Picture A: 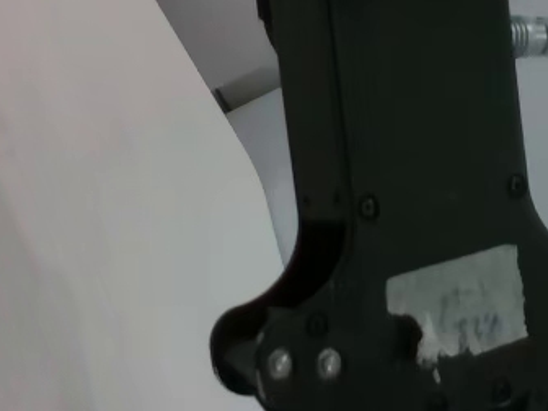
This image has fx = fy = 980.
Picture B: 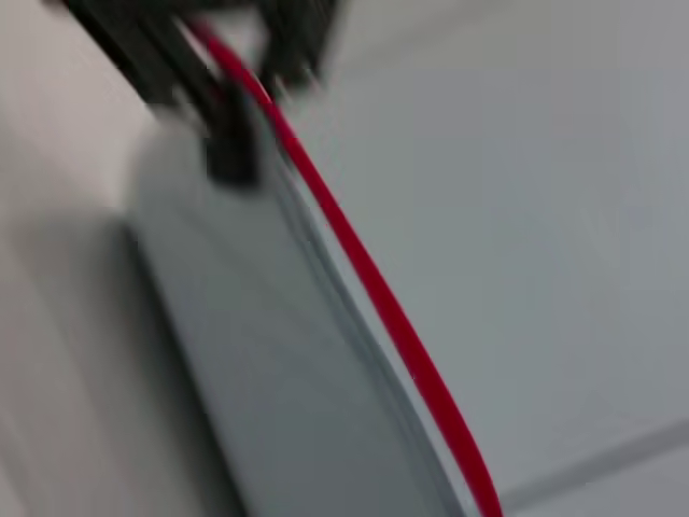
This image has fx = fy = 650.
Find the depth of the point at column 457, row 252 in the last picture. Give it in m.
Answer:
0.400 meters.
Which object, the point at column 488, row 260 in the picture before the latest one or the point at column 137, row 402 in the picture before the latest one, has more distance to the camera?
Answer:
The point at column 137, row 402 in the picture before the latest one.
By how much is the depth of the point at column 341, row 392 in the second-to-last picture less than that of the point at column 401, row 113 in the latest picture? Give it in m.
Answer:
0.292 meters.
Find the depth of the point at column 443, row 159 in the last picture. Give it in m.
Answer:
0.437 meters.
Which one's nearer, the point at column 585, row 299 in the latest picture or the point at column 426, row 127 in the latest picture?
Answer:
The point at column 585, row 299 in the latest picture.
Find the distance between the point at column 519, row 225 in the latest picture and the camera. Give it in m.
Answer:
0.406 meters.
